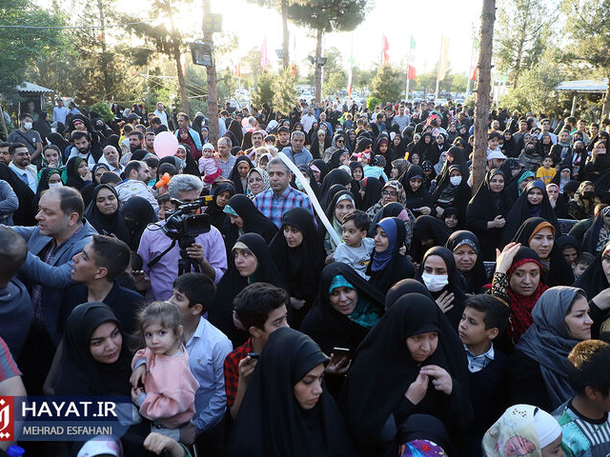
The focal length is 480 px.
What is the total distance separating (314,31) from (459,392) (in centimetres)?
2516

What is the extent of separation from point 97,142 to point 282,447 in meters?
7.92

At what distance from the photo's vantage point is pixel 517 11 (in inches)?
1134

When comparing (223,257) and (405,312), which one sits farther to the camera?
(223,257)

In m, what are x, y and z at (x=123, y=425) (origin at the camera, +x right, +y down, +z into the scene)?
(-0.84, 0.91, 2.23)

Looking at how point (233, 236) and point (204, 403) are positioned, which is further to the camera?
point (233, 236)

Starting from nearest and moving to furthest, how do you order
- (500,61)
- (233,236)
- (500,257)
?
(500,257) → (233,236) → (500,61)

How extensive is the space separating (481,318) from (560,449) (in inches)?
31.2

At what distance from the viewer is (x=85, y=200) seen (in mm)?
5717

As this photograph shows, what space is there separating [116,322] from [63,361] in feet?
1.00

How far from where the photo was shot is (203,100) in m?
23.5

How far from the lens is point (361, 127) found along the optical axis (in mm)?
13205

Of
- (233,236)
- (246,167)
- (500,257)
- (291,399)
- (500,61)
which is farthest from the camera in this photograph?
(500,61)

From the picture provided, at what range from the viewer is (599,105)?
1939 cm

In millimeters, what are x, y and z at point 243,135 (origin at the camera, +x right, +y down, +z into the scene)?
(-1615, -2440, 12670)

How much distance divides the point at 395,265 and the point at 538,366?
4.22 feet

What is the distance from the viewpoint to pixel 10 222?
17.1 ft

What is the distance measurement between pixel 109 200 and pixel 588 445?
3883 mm

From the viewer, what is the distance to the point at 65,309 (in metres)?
2.91

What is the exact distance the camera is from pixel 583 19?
1741 cm

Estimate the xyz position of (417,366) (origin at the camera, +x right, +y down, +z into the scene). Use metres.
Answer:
(0.57, 0.69, 2.43)

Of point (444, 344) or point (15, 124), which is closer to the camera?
point (444, 344)

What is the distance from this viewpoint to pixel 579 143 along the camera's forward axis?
939 centimetres
